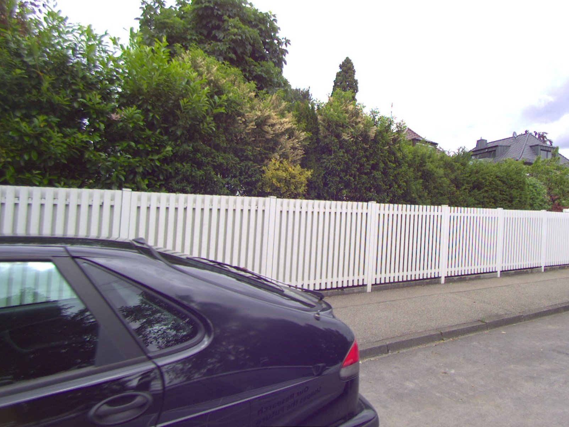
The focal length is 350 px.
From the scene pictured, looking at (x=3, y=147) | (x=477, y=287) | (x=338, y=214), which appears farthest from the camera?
(x=477, y=287)

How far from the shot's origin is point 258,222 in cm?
563

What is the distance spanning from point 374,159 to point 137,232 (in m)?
4.47

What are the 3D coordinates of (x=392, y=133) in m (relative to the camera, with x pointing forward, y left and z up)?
(7.10, -2.21, 1.58)

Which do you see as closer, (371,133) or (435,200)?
(371,133)

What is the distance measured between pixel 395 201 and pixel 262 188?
303cm

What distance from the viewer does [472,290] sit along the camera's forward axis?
682 cm

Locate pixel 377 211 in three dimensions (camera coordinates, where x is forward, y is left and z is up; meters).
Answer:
(6.78, -1.82, 0.04)

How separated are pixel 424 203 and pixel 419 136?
1651 millimetres

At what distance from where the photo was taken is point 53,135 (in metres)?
4.46

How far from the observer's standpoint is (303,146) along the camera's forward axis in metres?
6.30

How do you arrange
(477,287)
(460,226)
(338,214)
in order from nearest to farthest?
(338,214)
(477,287)
(460,226)

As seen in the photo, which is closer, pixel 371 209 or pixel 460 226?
pixel 371 209

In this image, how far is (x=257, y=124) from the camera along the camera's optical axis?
5645mm

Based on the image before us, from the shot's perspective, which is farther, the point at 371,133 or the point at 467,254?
the point at 467,254

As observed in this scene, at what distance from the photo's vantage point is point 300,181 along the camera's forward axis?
6.18 metres

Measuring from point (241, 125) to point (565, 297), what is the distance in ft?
22.3

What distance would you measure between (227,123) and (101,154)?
202 centimetres

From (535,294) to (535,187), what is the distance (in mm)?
17292

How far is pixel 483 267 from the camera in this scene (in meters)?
8.46

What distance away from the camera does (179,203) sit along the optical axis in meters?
5.02

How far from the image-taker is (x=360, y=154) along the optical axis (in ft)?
23.2

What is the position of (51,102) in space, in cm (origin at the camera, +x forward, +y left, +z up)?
(446, 288, 132)
